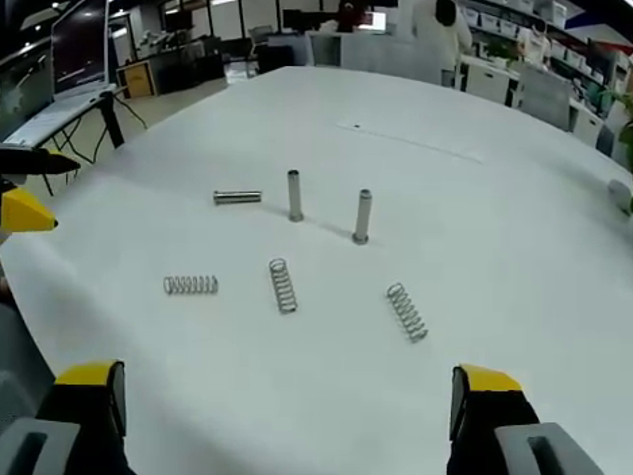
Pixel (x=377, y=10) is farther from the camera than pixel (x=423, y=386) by 223.3 centimeters.
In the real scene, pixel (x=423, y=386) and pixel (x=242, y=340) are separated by 14.6 centimeters, point to point.
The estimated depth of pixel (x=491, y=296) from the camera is 24.0 centimeters.
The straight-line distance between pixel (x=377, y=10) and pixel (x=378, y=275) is 344.0 centimeters.
